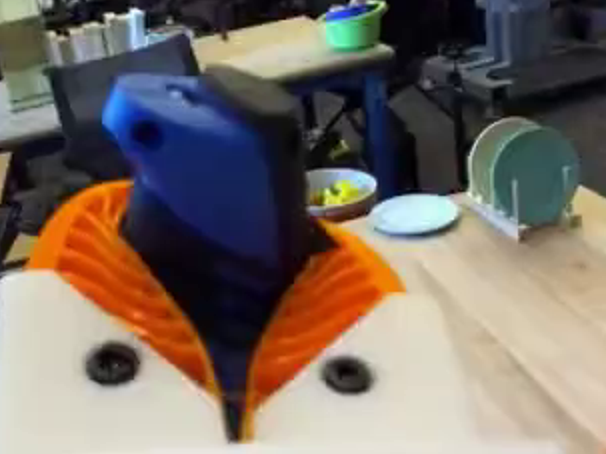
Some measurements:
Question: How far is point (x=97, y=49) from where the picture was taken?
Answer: ~235.8 centimeters

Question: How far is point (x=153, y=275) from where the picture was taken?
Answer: ~16.7 centimeters

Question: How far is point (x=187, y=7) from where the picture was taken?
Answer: ~497.8 centimeters

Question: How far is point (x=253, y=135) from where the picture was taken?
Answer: ~16.0 centimeters

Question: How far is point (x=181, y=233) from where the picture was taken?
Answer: ~16.7 centimeters

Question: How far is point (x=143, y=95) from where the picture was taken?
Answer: ~16.0 centimeters

